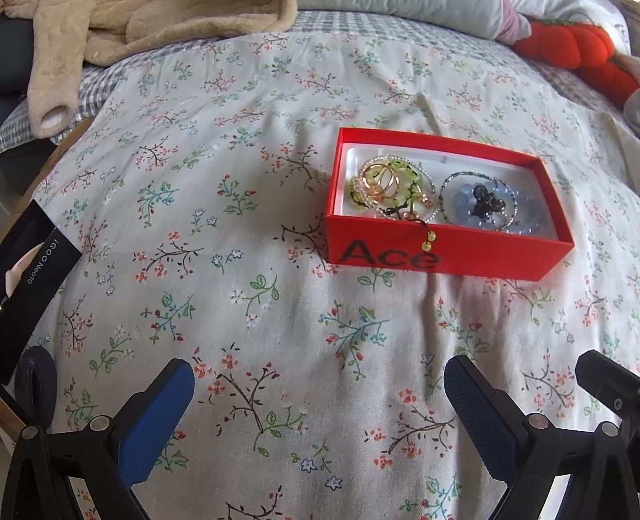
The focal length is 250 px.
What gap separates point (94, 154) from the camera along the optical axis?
304 millimetres

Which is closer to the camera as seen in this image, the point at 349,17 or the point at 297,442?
the point at 297,442

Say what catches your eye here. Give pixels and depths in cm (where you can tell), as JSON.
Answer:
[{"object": "dark clip", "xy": [485, 202], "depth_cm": 17.7}, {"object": "red box", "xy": [447, 256], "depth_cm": 18.9}, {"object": "blue bead bracelet", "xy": [526, 227]}, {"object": "yellow-green bead bracelet", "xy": [403, 193]}, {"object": "flowered bedspread", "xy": [248, 223], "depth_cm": 22.9}]

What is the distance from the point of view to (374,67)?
352 millimetres

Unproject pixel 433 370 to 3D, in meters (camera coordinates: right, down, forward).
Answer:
(0.074, 0.067, 0.177)

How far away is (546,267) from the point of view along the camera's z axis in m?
0.18

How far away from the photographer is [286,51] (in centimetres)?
36.7

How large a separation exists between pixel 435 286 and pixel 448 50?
443mm

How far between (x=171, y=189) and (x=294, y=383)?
0.21m

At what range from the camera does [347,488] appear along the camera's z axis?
0.443 ft

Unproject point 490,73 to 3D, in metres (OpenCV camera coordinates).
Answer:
(0.279, -0.323, 0.343)

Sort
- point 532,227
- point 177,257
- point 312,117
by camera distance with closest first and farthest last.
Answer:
point 532,227 < point 177,257 < point 312,117

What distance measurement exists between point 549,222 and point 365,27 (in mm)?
482

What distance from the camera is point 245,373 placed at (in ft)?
0.58

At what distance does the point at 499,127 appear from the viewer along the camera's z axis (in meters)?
0.32

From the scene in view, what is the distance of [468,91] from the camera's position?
0.35 m

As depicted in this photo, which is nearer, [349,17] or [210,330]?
[210,330]

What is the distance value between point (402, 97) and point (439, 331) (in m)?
0.33
